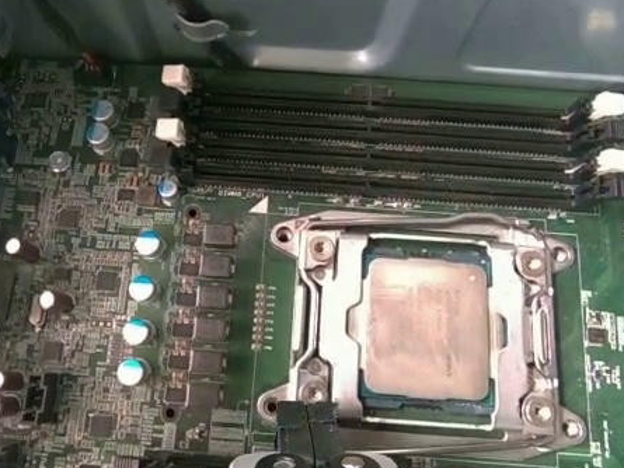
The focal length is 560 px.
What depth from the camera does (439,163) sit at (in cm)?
19.8

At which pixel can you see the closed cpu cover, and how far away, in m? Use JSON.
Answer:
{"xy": [319, 317], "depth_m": 0.181}

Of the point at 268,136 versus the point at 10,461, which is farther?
the point at 268,136

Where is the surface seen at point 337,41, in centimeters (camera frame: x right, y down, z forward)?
(0.9, -6.8, 19.6)

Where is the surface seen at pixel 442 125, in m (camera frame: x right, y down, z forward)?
(0.046, -0.039, 0.202)

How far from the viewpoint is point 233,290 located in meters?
0.185

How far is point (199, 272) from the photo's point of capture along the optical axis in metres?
0.179

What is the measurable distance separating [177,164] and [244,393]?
7.7 centimetres

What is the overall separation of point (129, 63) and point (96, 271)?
0.262ft

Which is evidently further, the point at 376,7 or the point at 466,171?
the point at 466,171

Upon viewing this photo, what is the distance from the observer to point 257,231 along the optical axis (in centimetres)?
19.0

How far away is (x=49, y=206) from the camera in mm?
188

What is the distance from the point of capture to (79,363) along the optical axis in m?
0.177

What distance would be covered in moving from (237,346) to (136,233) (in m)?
0.052

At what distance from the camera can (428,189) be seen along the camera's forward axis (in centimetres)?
19.6

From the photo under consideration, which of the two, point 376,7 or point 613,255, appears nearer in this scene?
point 376,7

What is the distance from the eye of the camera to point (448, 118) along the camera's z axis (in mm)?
202

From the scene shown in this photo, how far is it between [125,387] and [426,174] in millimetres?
124
